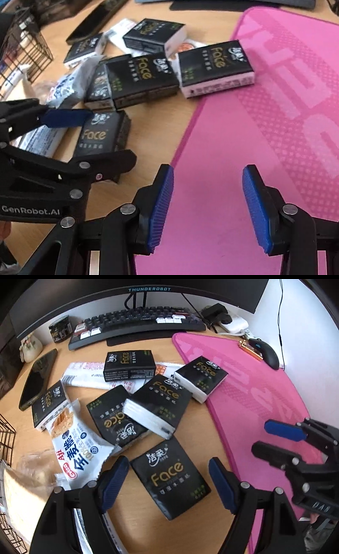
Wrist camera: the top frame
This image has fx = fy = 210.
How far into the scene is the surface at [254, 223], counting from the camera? 8.3 cm
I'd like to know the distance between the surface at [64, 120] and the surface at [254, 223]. 18.7 cm
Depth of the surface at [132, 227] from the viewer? 8.0 cm
